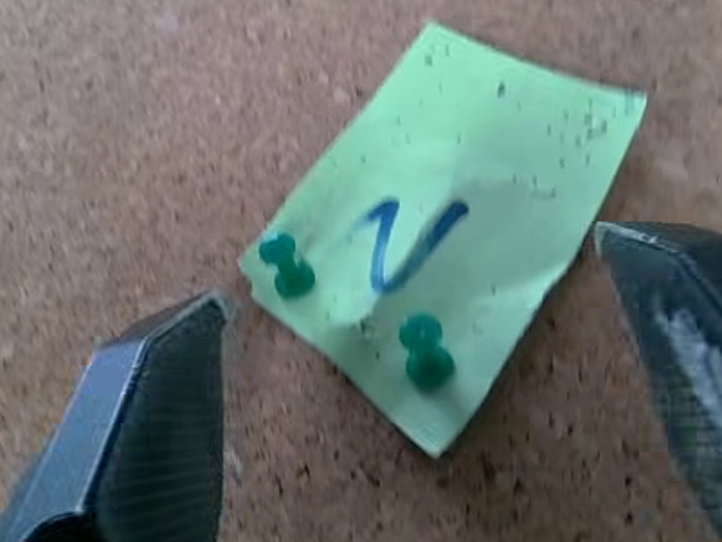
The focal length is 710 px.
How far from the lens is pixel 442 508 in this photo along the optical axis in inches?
4.47

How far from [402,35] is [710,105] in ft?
0.216

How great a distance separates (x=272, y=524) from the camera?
11.7 cm

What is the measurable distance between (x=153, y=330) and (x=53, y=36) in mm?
130

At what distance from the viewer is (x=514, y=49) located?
0.152m

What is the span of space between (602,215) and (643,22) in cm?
4.8

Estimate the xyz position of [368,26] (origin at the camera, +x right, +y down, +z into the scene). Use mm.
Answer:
(2, -57, 162)

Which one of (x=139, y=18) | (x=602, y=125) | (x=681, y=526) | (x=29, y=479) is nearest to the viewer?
(x=29, y=479)

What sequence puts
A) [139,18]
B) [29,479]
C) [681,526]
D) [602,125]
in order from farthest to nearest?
[139,18], [602,125], [681,526], [29,479]

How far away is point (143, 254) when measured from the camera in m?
0.145

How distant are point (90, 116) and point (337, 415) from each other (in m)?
0.096

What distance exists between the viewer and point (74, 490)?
2.46 inches

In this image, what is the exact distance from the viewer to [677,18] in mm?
147

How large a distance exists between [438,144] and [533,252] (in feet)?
0.100

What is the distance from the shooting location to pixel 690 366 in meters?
0.076

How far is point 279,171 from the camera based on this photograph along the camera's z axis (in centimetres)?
14.8

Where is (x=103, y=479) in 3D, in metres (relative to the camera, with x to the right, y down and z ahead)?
(-0.023, 0.019, 0.064)

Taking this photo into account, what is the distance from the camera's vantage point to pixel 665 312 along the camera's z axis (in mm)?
82

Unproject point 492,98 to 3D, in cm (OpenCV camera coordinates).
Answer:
(2.7, -3.6, 14.5)

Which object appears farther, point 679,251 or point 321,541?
point 321,541

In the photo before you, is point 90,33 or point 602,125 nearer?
point 602,125

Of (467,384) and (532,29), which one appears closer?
(467,384)
